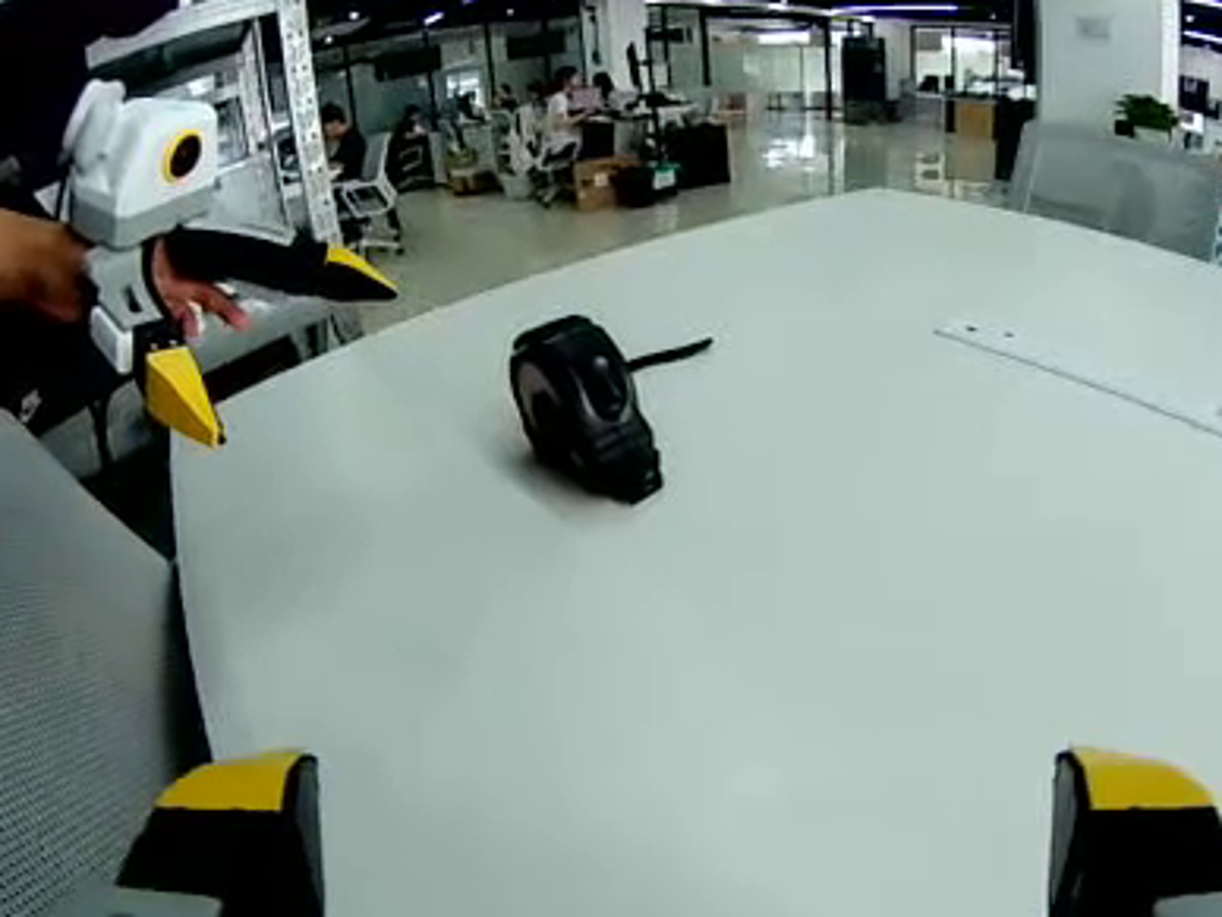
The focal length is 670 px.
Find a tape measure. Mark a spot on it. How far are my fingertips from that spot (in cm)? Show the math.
Where the fingertips would meet: pixel (713, 755), depth ≈ 12.5 cm
Tape measure: pixel (590, 404), depth ≈ 34.4 cm
Forward = object depth - fingertip depth = 34.4 - 12.5 = 21.9 cm
Right of the fingertips ≈ -5.8 cm
Down from the fingertips ≈ -8.5 cm
Total distance = √(forward² + right² + down²) = √(21.9² + (-5.8)² + (-8.5)²) = 24.2 cm
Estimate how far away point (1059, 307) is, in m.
0.586
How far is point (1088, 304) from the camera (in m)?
0.591
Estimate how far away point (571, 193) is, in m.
5.068
